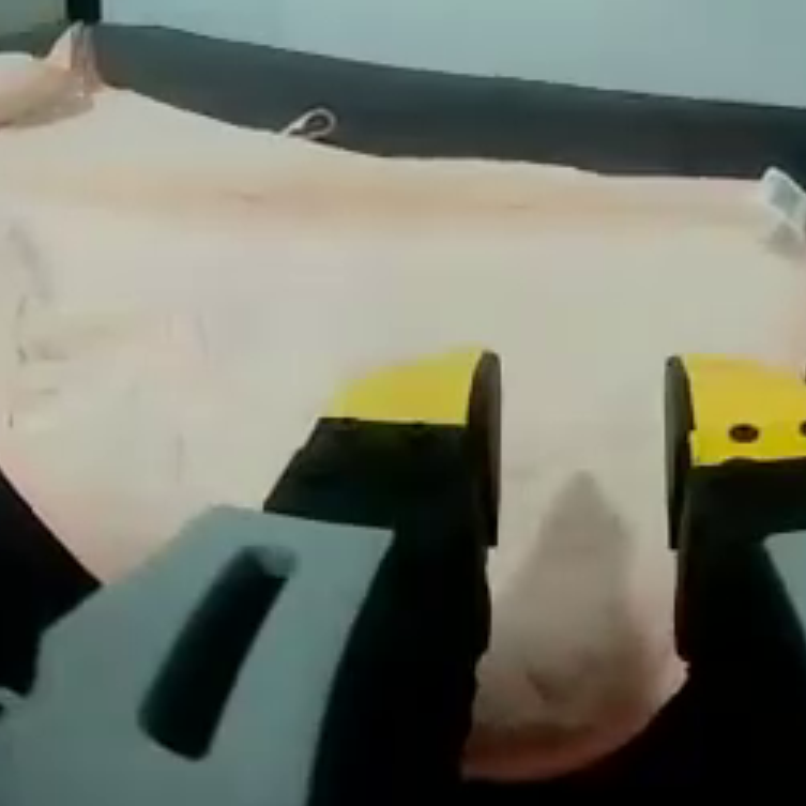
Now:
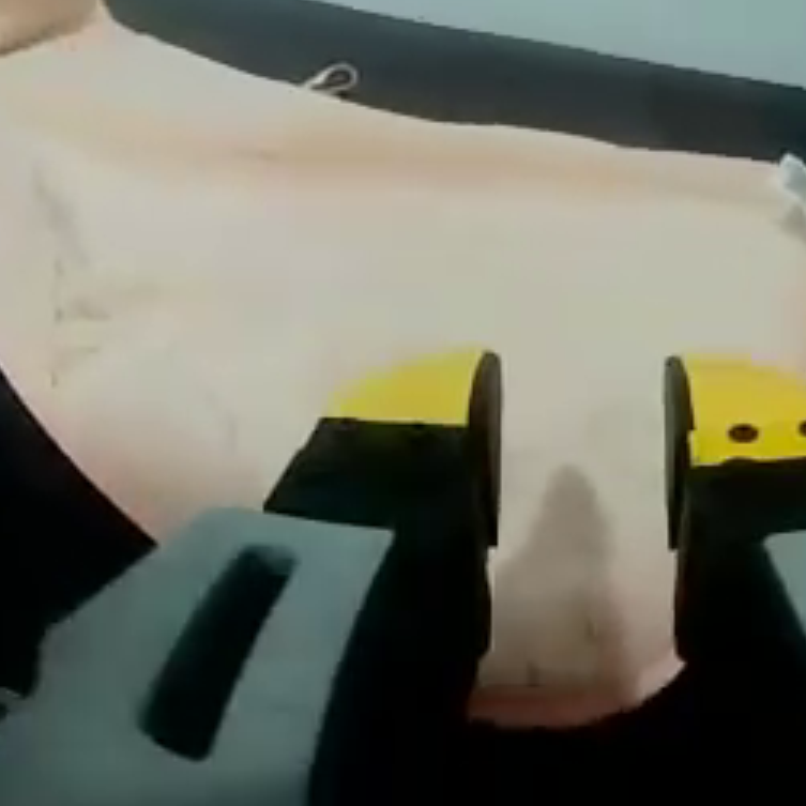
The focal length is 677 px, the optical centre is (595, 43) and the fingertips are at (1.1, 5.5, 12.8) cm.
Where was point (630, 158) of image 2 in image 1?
[613, 186]
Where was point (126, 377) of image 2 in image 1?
[89, 419]
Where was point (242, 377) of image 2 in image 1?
[220, 416]
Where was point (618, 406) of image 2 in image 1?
[609, 425]
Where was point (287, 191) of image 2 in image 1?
[265, 233]
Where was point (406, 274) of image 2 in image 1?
[380, 310]
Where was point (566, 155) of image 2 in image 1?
[548, 186]
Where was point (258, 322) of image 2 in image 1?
[230, 361]
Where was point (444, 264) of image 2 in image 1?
[420, 299]
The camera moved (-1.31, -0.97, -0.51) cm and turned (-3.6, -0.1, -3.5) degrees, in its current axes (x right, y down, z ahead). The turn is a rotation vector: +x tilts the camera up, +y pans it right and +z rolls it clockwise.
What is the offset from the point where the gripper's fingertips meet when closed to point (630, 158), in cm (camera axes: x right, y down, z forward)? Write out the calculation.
Match in image 1: (613, 186)
Lens distortion: small
With the camera's turn undone = (613, 186) rotated by (3.6, 0.1, 3.5) degrees = (607, 143)
Disparity in x = 607 − 630 = -23 px
Pixels from centre = 607 − 595 = 12 px
Depth = (focal length × move right − pixels from centre × move ahead) ÷ disparity = (677 × (-1.31) − 12 × (-0.51)) ÷ (-23) = (-886.87 − (-6.12)) ÷ (-23) = -880.75 ÷ (-23) = 38.3 cm
Right of the camera ≈ 2.1 cm
Down from the camera ≈ 6.6 cm
Offset = (right, down, depth) − fingertips = (2.1, 6.6, 38.3) − (1.1, 5.5, 12.8) = (1.0, 1.1, 25.5) cm
Would closing now pinch that exact spot? no
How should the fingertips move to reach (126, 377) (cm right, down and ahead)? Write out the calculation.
Match in image 1: (89, 419)
Lens distortion: too large to triangulate
Depth ≈ 15.6 cm
Right of the camera ≈ -14.8 cm
Down from the camera ≈ 10.6 cm
Offset = (right, down, depth) − fingertips = (-14.8, 10.6, 15.6) − (1.1, 5.5, 12.8) = (-15.9, 5.1, 2.8) cm
Would closing now pinch that exact spot? no
